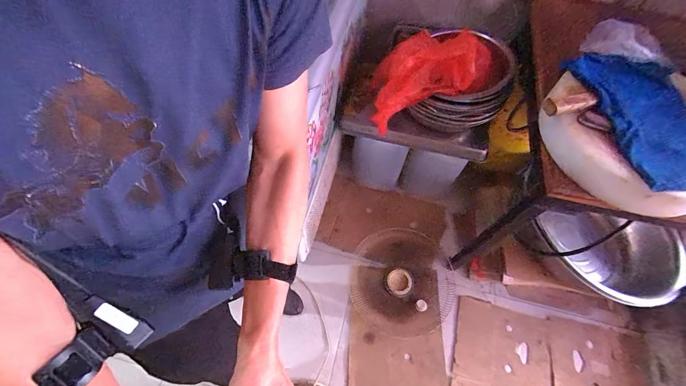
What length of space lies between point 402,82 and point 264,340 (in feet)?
2.81

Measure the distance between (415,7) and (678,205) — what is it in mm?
980

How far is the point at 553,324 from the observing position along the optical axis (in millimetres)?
1238

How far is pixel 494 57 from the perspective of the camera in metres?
1.05

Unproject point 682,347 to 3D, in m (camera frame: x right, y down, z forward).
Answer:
(1.163, 0.529, 1.080)

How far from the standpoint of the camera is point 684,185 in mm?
692

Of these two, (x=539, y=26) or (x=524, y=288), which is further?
(x=524, y=288)

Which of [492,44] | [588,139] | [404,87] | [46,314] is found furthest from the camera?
[492,44]

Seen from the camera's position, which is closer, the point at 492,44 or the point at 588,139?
the point at 588,139

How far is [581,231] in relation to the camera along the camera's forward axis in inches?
51.87

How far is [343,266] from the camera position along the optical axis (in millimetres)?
1343

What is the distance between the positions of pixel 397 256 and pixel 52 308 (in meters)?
1.21

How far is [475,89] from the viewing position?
3.328 feet

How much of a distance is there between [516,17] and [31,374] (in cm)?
146.0

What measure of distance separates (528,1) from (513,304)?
1137mm

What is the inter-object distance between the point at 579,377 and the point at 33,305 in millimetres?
1562

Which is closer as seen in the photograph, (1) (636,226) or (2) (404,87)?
(2) (404,87)

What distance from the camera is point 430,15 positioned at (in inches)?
46.15

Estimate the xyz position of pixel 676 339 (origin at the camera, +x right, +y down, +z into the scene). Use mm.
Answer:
(1158, 511, 1096)

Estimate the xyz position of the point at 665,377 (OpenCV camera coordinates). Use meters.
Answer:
(1.100, 0.629, 1.076)

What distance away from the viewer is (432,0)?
1.15 meters

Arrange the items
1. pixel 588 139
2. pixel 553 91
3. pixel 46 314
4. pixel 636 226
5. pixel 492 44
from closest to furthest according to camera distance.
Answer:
1. pixel 46 314
2. pixel 588 139
3. pixel 553 91
4. pixel 492 44
5. pixel 636 226

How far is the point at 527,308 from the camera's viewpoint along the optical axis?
4.142 ft
